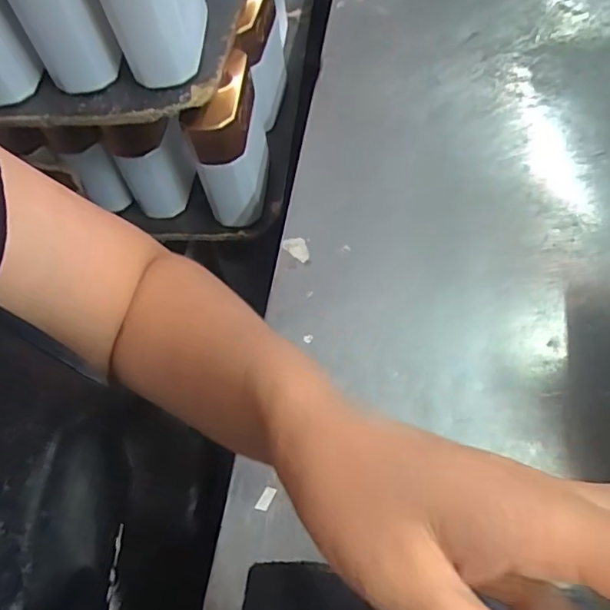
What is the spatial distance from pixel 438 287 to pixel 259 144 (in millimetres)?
284

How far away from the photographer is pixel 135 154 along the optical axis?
0.535 meters

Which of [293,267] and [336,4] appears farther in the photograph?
[336,4]

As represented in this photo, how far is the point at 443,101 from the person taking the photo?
0.459 meters

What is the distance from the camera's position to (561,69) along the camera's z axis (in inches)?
18.59

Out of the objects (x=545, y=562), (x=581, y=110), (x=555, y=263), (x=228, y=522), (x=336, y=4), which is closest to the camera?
(x=545, y=562)

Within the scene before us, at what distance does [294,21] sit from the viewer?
715mm

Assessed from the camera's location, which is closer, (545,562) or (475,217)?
(545,562)

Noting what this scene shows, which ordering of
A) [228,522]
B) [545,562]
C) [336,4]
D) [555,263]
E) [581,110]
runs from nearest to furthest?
[545,562] → [228,522] → [555,263] → [581,110] → [336,4]

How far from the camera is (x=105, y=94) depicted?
45.8cm

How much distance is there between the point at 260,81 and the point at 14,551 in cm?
50.6

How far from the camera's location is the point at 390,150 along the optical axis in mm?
461

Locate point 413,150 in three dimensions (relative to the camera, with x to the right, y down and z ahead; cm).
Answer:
(8.8, -12.5, 45.3)

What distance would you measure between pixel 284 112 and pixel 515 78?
284 mm

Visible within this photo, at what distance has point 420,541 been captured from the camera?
0.146 m

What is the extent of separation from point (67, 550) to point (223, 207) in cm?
38.8

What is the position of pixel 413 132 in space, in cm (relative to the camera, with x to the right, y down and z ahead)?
(8.8, -14.0, 45.6)

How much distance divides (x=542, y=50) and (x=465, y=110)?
9.8cm

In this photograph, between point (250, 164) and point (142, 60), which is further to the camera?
point (250, 164)

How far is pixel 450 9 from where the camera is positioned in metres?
0.536

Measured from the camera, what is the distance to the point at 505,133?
0.446 metres

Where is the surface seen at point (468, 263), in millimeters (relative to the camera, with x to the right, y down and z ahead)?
(117, -30, 402)

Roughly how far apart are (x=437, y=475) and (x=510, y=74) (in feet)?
1.388
